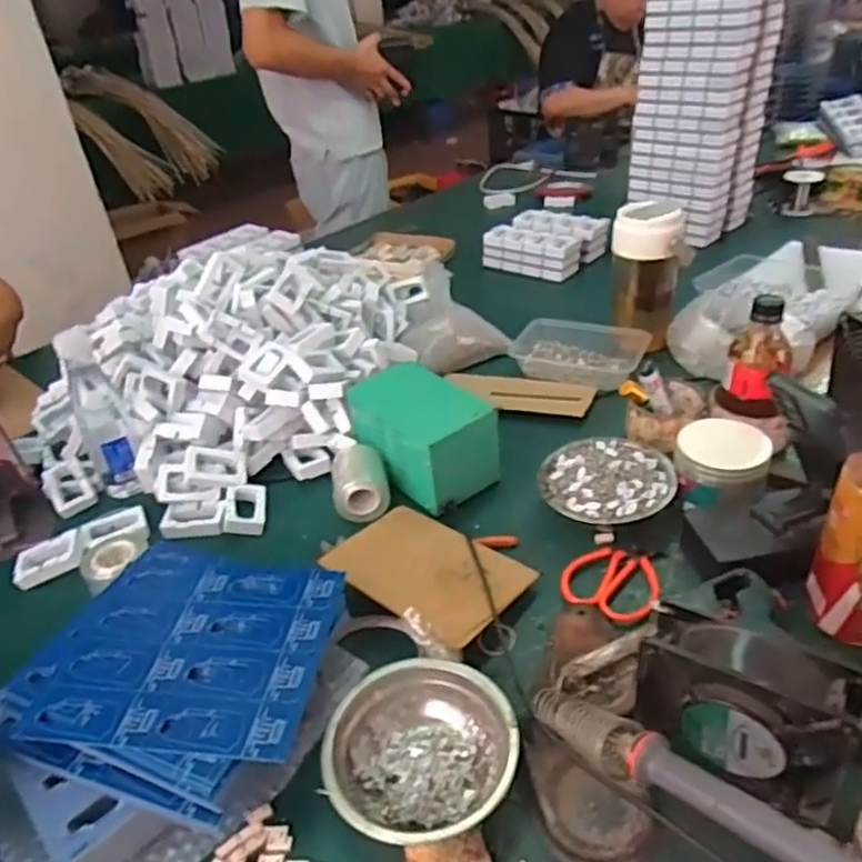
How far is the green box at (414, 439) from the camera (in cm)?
75.1
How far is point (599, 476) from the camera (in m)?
0.681
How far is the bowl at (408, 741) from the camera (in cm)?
48.0
